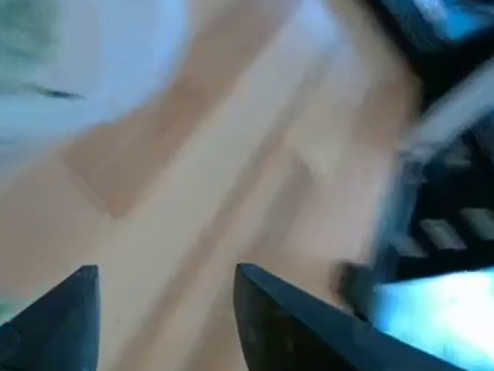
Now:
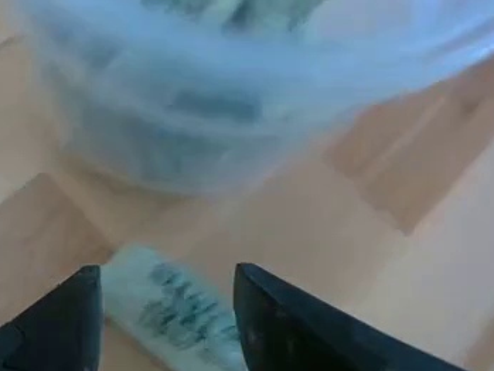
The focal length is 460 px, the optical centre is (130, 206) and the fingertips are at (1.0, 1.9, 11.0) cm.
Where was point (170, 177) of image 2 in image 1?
out of view
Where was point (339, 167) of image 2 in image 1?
[69, 166]
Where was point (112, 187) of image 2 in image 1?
out of view
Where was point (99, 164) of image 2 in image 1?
out of view
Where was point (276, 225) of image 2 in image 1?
[15, 218]
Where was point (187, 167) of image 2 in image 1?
out of view
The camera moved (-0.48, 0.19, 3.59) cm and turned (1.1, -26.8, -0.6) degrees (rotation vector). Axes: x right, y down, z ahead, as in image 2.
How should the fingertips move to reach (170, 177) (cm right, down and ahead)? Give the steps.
Same point in image 1: out of view, so can't triangulate
Depth by eye ≈ 13.6 cm
Right of the camera = (x - centre x) * depth / focal length = (170 - 130) * 13.6 / 460 = 1.2 cm
Down from the camera = (y - centre y) * depth / focal length = (177 - 206) * 13.6 / 460 = -0.9 cm
Offset = (right, down, depth) - fingertips = (1.2, -0.9, 13.6) - (1.0, 1.9, 11.0) = (0.2, -2.8, 2.6) cm
Would the fingertips close on that exact spot? no
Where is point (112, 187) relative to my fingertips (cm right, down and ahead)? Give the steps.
Same point in image 1: out of view, so can't triangulate
Depth by eye ≈ 14.0 cm
Right of the camera = (x - centre x) * depth / focal length = (112 - 130) * 14.0 / 460 = -0.5 cm
Down from the camera = (y - centre y) * depth / focal length = (187 - 206) * 14.0 / 460 = -0.6 cm
Offset = (right, down, depth) - fingertips = (-0.5, -0.6, 14.0) - (1.0, 1.9, 11.0) = (-1.5, -2.5, 3.0) cm
Would the fingertips close on that exact spot? no
